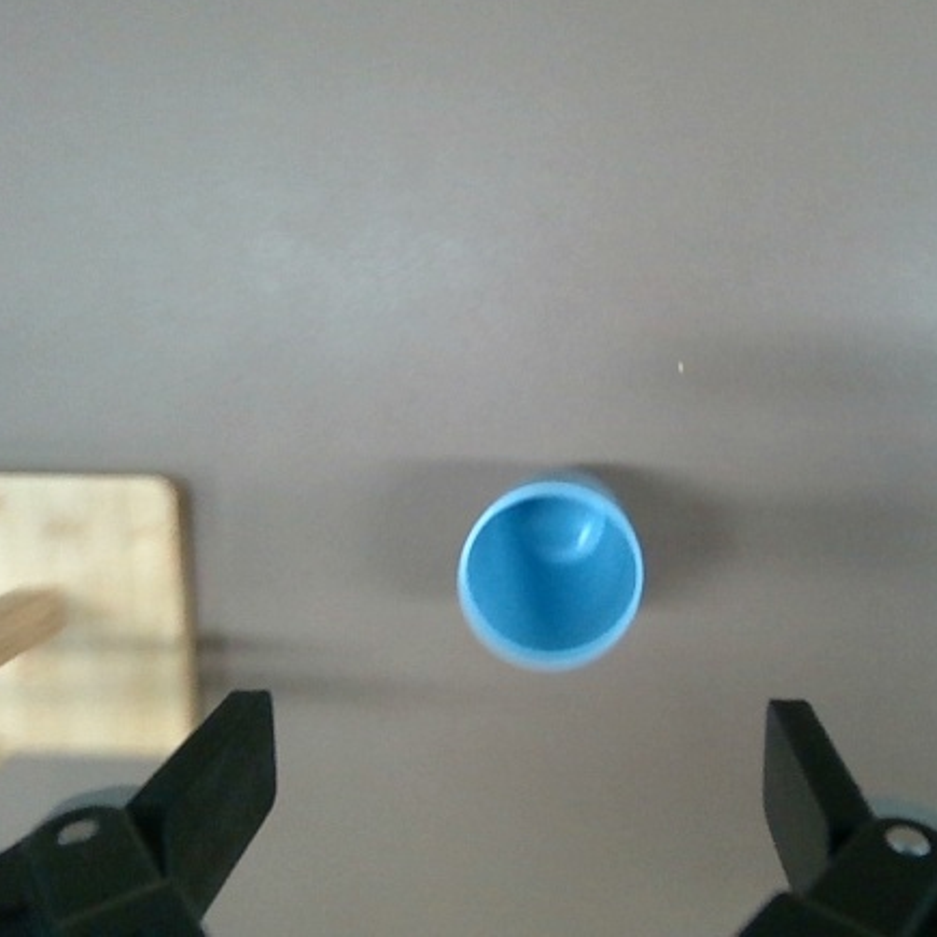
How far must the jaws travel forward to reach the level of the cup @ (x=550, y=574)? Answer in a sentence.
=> Depth-wise, along the approach, the cup @ (x=550, y=574) lies in front of the fingers by 27.6 centimetres.
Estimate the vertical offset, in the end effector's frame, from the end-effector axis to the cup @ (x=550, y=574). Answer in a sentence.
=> The TCP, moving up or down in gripper coordinates to center on the cup @ (x=550, y=574), needs to go 3.9 centimetres down.
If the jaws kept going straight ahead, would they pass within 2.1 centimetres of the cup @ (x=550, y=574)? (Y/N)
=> N
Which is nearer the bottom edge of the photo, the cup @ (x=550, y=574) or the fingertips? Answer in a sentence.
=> The fingertips are closer to the bottom edge than the cup @ (x=550, y=574).
